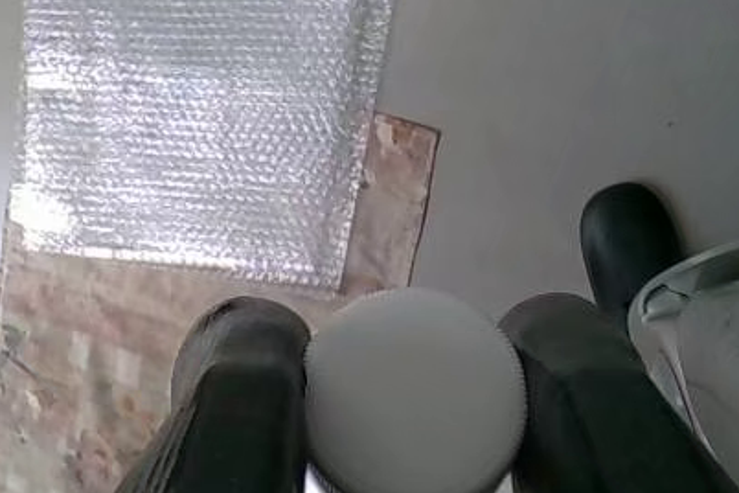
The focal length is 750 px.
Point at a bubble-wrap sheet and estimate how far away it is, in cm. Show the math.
Position in the image: (203, 63)
Edges: (24, 73), (369, 116)
Span in the image = √((369 - 24)² + (116 - 73)²) = 348 px
Physical span ≈ 31.4 cm
Depth = focal length · physical span / span in the image = 750 · 31.4 / 348 = 67.7 cm
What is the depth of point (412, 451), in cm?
8.2
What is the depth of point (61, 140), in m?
0.671
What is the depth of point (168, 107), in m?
0.640
